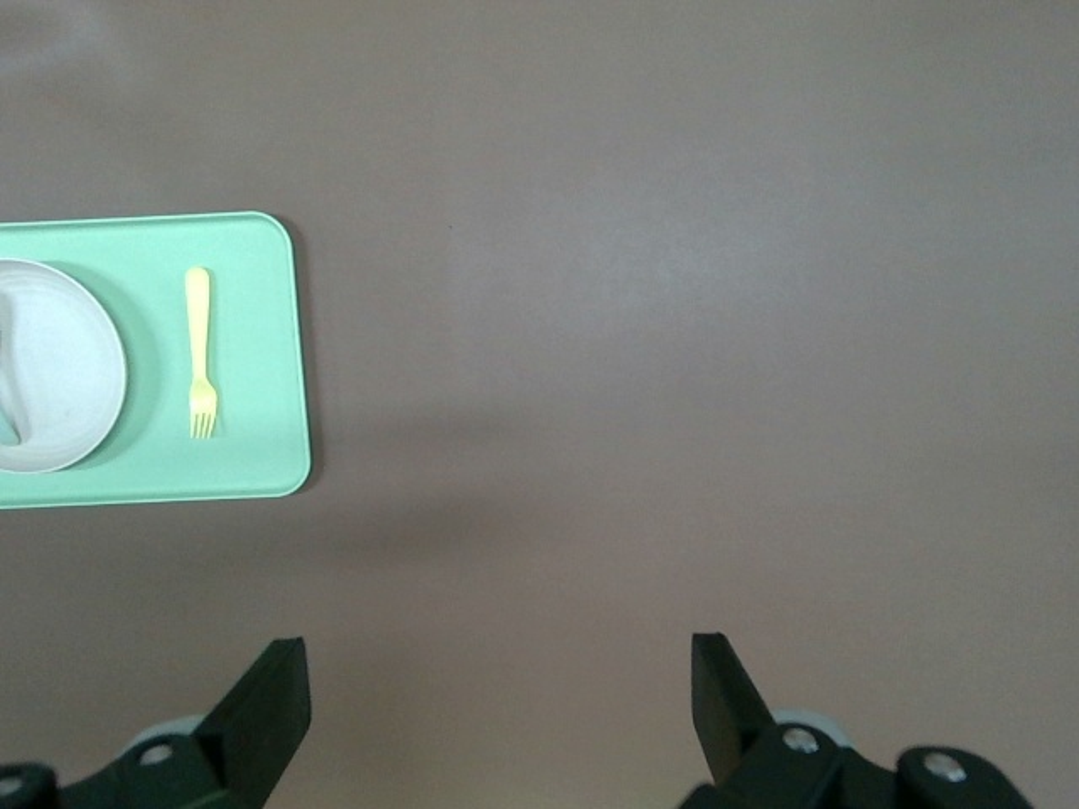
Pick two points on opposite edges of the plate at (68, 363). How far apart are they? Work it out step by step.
Actual size ≈ 18.2 cm
Edge pixels: (64, 273), (64, 467)
Size in the image = 467 − 273 = 194 px
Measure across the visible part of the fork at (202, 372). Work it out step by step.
Actual size ≈ 15.9 cm
Edge pixels: (198, 266), (205, 437)
Size in the image = √((205 − 198)² + (437 − 266)²) = 171 px
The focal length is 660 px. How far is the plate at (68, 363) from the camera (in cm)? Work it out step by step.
Depth = focal length × actual size / size in the image = 660 × 18.2 / 194 = 61.9 cm
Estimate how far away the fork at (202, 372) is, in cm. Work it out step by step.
Depth = focal length × actual size / size in the image = 660 × 15.9 / 171 = 61.4 cm
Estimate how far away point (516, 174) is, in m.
0.593
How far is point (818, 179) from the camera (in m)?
0.592
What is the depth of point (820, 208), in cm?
59.5
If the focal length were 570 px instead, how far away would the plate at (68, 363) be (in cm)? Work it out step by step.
Depth = focal length × actual size / size in the image = 570 × 18.2 / 194 = 53.5 cm
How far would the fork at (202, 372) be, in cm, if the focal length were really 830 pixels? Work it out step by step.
Depth = focal length × actual size / size in the image = 830 × 15.9 / 171 = 77.2 cm
